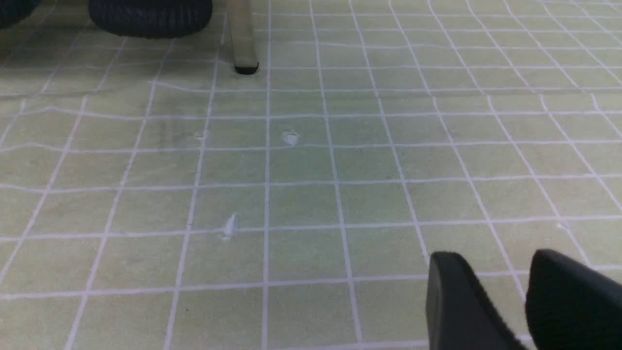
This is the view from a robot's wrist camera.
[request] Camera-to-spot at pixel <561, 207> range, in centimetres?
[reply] 31.1 centimetres
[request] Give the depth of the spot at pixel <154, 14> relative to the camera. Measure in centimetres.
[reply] 44.5 centimetres
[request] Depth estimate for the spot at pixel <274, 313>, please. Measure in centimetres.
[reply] 24.5 centimetres
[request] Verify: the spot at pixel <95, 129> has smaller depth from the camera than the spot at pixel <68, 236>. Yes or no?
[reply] no
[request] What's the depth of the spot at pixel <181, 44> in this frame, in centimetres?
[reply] 44.7 centimetres
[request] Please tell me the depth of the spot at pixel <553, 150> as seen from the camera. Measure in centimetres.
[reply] 35.5 centimetres
